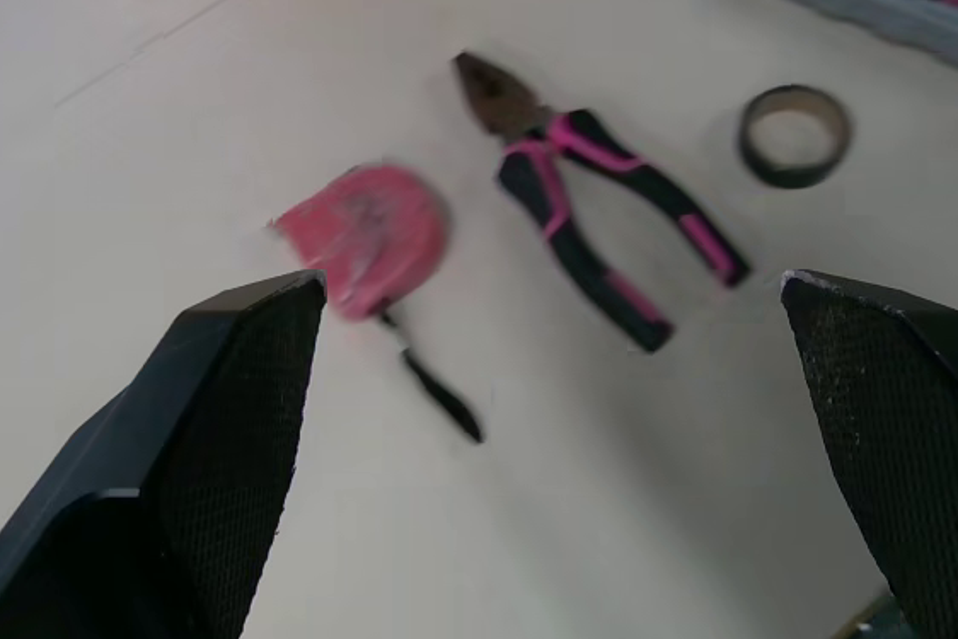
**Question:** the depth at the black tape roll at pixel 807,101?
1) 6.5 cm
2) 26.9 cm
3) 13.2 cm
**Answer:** 2

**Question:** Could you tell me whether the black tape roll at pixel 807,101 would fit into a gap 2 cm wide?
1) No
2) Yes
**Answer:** 1

